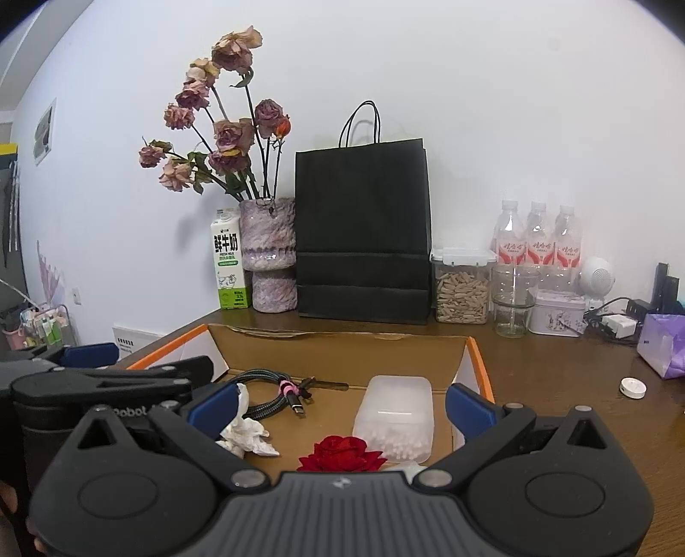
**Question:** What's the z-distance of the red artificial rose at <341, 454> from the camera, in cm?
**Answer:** about 20.9 cm

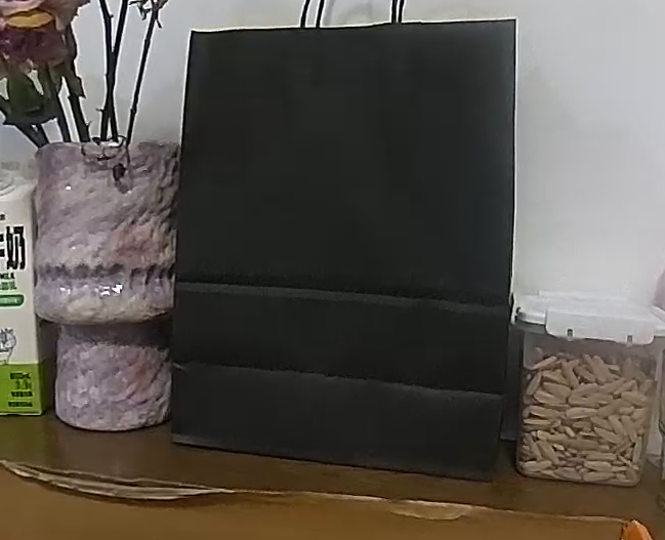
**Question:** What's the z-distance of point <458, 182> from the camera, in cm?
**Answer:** about 52.6 cm

